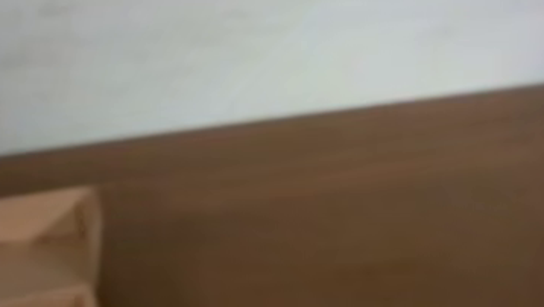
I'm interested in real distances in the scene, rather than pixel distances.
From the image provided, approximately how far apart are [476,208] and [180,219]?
311 mm

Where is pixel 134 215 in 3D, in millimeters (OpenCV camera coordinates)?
(-146, 65, 507)

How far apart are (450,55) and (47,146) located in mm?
533

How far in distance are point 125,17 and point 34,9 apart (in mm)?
93

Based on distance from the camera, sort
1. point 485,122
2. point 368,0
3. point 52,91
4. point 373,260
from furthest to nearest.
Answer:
point 485,122
point 368,0
point 52,91
point 373,260

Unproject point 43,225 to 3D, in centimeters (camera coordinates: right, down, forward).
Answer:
(-20.8, 6.5, 42.6)

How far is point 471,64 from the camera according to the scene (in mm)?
701

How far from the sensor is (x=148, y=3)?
1.726 ft

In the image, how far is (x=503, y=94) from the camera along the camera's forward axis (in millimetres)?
724

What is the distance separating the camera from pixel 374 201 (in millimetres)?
541

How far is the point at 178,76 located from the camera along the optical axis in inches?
23.17

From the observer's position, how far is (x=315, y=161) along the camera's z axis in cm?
59.0

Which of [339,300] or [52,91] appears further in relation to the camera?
[52,91]

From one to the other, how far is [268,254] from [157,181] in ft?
0.533

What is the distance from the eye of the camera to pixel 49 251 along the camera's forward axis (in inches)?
16.18

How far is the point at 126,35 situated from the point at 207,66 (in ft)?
0.331

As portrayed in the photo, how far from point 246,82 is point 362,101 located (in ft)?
0.549

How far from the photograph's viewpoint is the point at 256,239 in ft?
1.601

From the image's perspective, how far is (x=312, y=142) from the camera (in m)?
0.620

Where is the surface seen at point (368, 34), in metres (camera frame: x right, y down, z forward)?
(0.116, -0.145, 0.626)

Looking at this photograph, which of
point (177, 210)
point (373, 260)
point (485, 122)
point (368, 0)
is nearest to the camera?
point (373, 260)

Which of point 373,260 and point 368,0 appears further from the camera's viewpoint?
point 368,0
